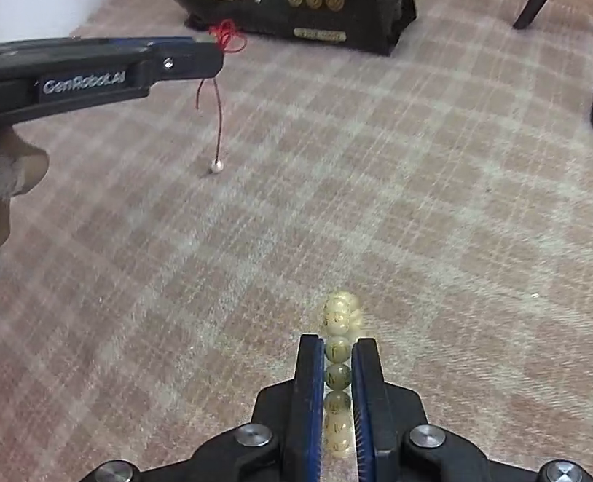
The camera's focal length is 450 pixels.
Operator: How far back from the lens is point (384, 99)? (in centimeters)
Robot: 29.8 cm
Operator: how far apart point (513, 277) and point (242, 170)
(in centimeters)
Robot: 17.6 cm
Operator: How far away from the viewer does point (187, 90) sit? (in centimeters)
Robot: 35.1 cm
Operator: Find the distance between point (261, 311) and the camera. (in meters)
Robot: 0.227 m
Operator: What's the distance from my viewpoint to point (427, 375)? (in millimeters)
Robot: 191 mm
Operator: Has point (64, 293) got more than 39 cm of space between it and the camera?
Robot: nope
